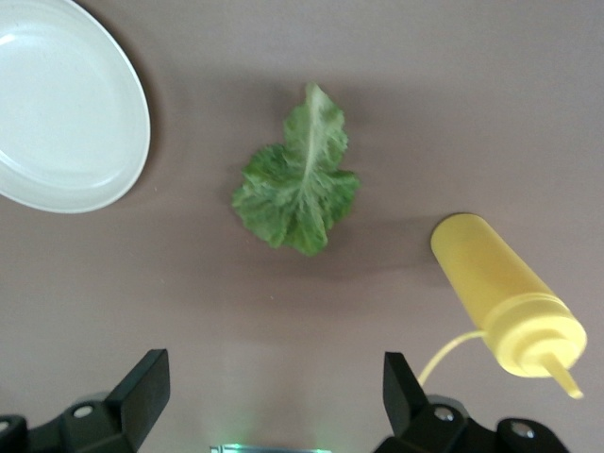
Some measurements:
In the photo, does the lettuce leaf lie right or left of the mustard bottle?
left
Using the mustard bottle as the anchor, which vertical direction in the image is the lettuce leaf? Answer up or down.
up
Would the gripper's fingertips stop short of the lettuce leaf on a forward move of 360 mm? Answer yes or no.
no
